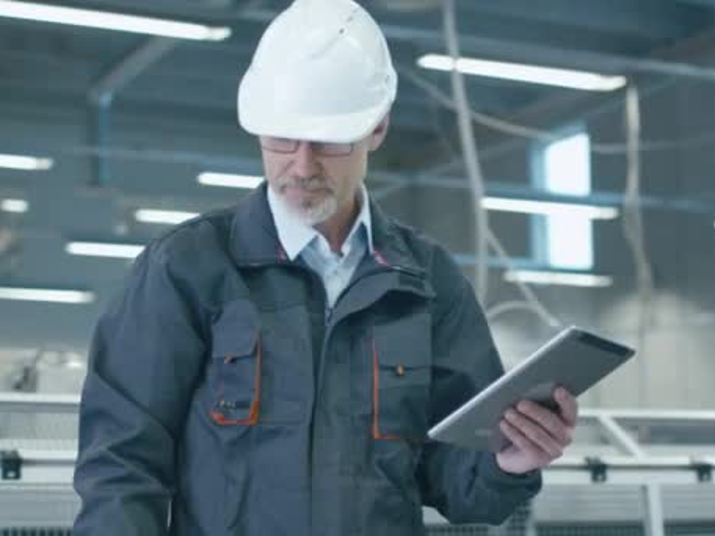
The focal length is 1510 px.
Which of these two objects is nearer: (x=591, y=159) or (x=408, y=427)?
(x=408, y=427)

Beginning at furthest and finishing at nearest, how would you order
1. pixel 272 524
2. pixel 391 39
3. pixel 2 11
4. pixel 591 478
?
pixel 391 39
pixel 2 11
pixel 591 478
pixel 272 524

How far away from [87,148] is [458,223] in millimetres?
3351

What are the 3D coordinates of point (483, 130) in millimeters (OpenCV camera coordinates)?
(1079, -1173, 12879)

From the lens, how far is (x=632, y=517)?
8.20 feet

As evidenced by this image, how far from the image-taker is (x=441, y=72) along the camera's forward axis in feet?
33.0

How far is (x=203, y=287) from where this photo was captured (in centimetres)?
146

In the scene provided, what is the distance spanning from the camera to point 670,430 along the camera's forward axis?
3.22m

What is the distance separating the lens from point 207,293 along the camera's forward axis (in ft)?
4.80

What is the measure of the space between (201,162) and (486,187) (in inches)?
81.6

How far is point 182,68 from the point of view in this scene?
10.9 metres

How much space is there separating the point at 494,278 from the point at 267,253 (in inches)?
448

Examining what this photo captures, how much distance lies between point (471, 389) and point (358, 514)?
22 centimetres

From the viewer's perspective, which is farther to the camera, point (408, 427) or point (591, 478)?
point (591, 478)

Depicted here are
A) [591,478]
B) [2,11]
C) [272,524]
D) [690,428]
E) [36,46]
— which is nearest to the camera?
[272,524]

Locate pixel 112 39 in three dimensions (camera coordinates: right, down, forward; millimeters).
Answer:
(-1701, -1582, 10473)

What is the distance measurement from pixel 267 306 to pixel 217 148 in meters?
11.4

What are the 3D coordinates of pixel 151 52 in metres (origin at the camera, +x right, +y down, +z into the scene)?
(-1.42, -1.48, 10.38)

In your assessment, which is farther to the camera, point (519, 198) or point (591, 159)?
point (591, 159)

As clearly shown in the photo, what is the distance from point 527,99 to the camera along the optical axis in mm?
11970

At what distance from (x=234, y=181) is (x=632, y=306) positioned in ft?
10.6

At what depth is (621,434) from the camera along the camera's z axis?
2.60m

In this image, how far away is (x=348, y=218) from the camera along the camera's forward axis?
1.54 m
